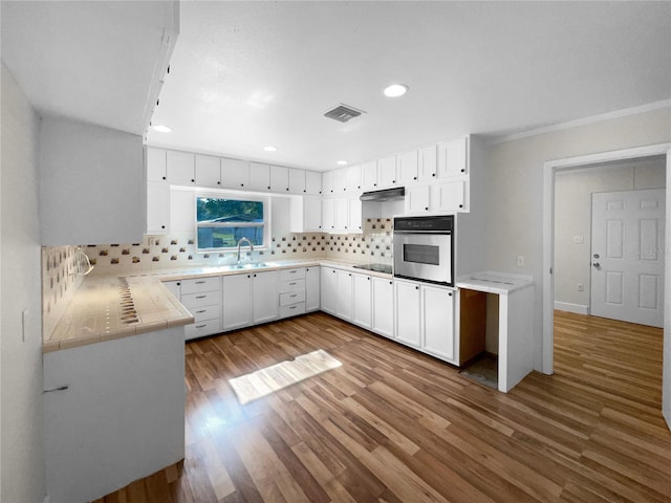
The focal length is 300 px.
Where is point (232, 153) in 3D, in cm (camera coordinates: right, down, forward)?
(-132, -126, 381)

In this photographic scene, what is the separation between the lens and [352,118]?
254 cm

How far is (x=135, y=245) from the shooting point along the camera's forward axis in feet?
12.2

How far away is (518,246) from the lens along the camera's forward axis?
3.05 meters

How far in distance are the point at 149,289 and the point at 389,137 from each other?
8.94 feet

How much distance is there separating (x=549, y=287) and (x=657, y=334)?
2.39m

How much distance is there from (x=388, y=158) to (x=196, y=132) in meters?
2.22

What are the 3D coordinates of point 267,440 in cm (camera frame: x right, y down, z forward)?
(-45, 125, 197)

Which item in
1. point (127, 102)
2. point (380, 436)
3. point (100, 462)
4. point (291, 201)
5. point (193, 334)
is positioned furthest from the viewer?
point (291, 201)

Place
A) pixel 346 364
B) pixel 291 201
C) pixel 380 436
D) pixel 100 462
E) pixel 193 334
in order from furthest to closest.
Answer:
1. pixel 291 201
2. pixel 193 334
3. pixel 346 364
4. pixel 380 436
5. pixel 100 462

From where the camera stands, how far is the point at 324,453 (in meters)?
1.87

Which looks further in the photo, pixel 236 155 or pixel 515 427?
pixel 236 155

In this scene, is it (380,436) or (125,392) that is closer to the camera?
(125,392)

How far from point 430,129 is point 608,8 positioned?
155cm

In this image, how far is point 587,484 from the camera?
164 cm

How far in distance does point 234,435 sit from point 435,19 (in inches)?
105

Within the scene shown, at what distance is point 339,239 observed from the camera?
536cm

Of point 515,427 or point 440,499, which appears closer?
point 440,499

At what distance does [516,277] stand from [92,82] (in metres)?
3.51

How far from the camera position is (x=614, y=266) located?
4.43m

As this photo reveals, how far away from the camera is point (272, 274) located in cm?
432

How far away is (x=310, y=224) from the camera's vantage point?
195 inches

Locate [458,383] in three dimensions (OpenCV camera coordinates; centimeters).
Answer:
(112, 120, 271)
